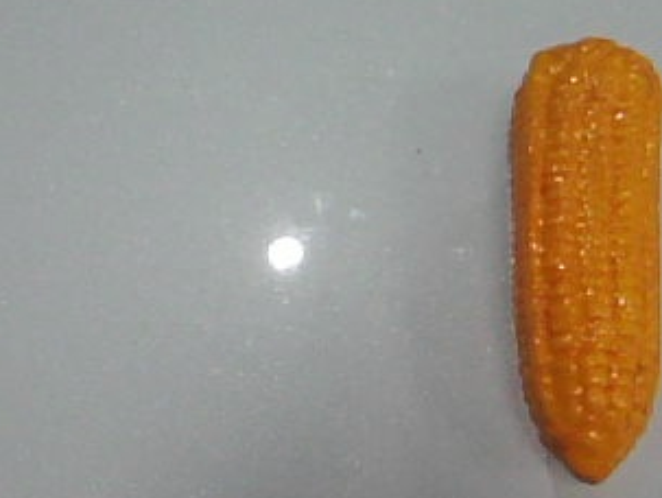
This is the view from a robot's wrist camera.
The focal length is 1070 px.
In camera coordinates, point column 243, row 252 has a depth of 348 millimeters.
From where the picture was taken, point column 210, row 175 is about 365 millimeters away.
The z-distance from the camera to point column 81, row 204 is 366 millimeters.
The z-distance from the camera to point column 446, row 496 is 296 millimeters.
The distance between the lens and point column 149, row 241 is 354 millimeters.
